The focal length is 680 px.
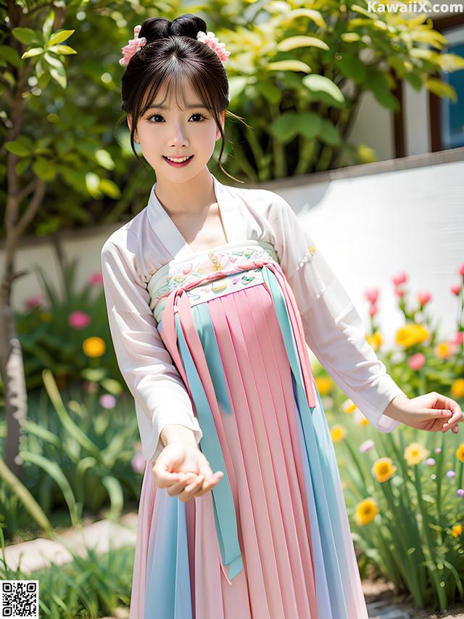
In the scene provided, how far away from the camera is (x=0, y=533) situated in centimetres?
200

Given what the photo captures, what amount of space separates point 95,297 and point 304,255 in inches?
123

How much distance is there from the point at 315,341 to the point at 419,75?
191 cm

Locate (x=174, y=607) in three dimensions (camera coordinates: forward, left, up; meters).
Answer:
(1.44, 0.12, -0.63)

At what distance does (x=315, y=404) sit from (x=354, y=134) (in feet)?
9.38

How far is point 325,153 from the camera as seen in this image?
393 centimetres

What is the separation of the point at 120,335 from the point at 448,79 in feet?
8.04

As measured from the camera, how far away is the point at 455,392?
2617 mm

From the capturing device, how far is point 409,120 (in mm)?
3896

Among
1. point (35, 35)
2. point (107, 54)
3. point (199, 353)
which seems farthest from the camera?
point (107, 54)

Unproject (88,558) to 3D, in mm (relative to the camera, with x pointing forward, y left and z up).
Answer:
(2342, 497, -859)

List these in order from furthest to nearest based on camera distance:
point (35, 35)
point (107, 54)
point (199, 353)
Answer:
1. point (107, 54)
2. point (35, 35)
3. point (199, 353)

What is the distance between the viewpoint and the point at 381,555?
7.25ft

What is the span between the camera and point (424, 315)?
3.08 m

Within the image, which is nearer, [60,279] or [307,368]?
[307,368]

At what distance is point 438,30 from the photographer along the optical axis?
3424 millimetres

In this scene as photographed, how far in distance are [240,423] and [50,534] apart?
4.41 feet

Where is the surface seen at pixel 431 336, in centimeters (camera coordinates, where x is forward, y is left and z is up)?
(301, -88, -12)

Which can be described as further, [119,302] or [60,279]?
[60,279]

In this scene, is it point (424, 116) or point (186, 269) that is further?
point (424, 116)

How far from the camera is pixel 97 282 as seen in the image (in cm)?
413

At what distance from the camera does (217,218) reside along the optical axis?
5.08 feet

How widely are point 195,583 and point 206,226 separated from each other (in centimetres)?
77
